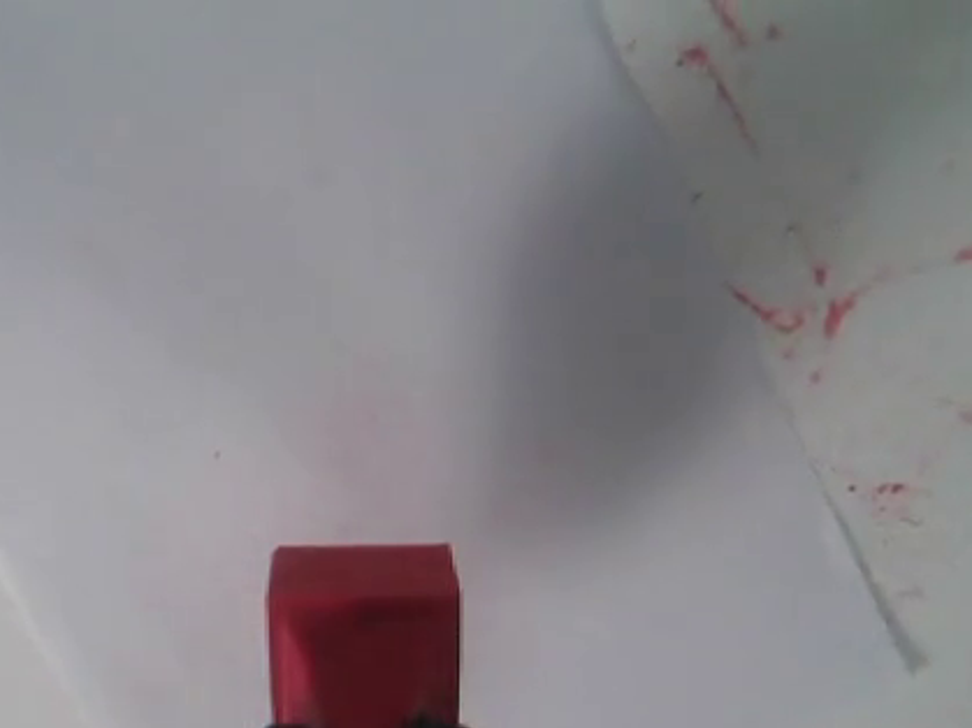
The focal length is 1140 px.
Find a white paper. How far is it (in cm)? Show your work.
Location: (216, 284)
Endpoints: (14, 588), (686, 189)
Span in the image = √((686 - 14)² + (588 - 189)²) = 782 px
Physical span ≈ 10.7 cm
Depth = focal length · physical span / span in the image = 1140 · 10.7 / 782 = 15.6 cm
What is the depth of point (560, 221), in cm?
14.8
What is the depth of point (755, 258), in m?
0.149
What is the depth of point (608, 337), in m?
0.153
